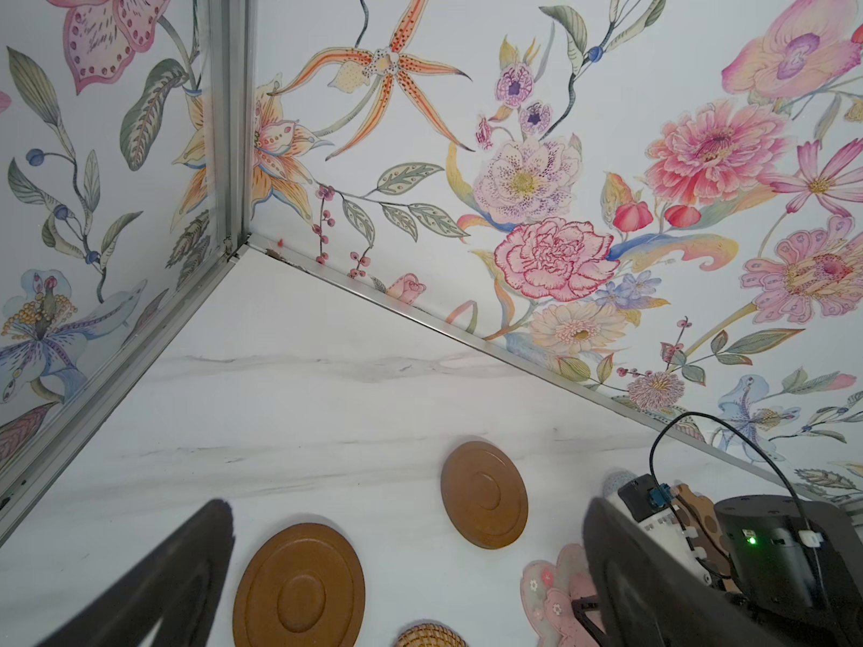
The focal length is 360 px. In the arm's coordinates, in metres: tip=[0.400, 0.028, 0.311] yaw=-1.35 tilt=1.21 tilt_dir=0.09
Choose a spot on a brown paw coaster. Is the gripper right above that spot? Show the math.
Brown paw coaster: at (300, 591)
Where the gripper would land: (287, 619)
Gap right in the image: about 0.008 m
Gap up in the image: about 0.018 m
Image right, in the arm's axes = (cos(yaw), sin(yaw)) = (cos(-1.35), sin(-1.35)) = (0.219, -0.976)
Image up, in the arm's axes = (-sin(yaw), cos(yaw)) = (0.976, 0.219)
Move = gap right * image right + gap up * image up = 0.008 * (0.219, -0.976) + 0.018 * (0.976, 0.219) = (0.019, -0.004) m
Goal = tip + move = (0.400, 0.028) + (0.019, -0.004) = (0.419, 0.024) m
Length of the move = sqrt(0.019^2 + (-0.004)^2) = 0.019 m
Lined up (within 0.02 m)? 0.019 < 0.02, so yes
